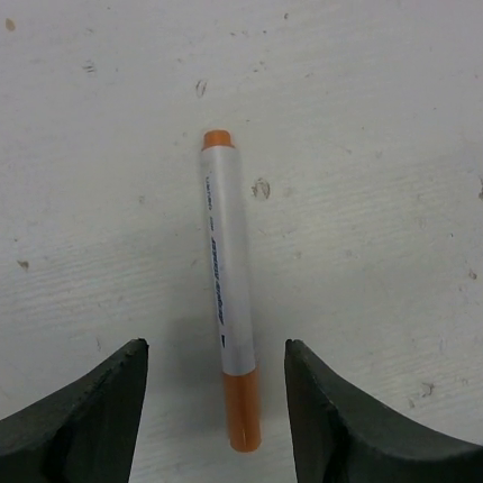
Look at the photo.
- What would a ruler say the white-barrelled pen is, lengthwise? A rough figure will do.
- It comes to about 126 mm.
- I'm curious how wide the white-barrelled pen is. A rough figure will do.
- Somewhere near 14 mm.
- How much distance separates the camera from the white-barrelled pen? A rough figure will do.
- I'd say 173 mm.
